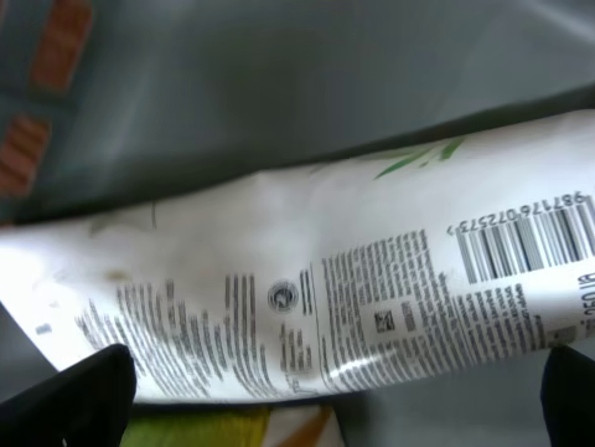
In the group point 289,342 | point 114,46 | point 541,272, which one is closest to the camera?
point 541,272

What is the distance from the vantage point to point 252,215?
0.12m

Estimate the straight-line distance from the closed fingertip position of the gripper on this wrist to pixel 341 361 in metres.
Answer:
0.008

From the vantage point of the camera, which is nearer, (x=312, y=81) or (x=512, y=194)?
(x=512, y=194)

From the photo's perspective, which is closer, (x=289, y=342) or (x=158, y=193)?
(x=289, y=342)

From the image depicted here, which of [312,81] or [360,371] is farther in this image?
[312,81]

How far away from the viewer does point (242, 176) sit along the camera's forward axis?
13.6cm

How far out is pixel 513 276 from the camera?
0.09 metres

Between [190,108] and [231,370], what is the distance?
0.277 ft

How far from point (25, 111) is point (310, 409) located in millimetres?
130

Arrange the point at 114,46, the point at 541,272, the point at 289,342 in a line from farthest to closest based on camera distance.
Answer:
the point at 114,46
the point at 289,342
the point at 541,272

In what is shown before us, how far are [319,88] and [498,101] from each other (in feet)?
0.18

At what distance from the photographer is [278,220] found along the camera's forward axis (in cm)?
11.1

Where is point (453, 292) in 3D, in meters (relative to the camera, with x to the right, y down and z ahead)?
(0.036, 0.016, 0.089)

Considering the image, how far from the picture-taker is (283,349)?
0.11 metres

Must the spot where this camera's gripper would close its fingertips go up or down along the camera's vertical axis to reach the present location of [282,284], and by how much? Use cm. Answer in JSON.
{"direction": "up", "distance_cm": 1.8}

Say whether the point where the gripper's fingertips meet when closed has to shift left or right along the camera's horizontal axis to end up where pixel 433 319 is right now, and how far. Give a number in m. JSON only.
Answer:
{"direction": "right", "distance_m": 0.025}

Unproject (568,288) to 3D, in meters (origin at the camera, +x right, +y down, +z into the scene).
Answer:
(0.059, 0.014, 0.082)

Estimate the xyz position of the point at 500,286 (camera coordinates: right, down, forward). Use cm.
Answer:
(4.5, 1.4, 8.6)

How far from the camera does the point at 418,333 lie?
9.3 cm

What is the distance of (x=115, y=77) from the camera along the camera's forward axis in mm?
135

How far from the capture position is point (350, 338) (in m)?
0.10

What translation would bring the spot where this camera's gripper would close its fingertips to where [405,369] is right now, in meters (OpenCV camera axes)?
(0.020, 0.003, 0.004)

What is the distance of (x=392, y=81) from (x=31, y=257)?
122 mm

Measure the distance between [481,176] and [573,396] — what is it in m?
0.05

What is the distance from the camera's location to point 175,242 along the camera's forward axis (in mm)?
120

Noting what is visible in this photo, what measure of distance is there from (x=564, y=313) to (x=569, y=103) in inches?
2.39
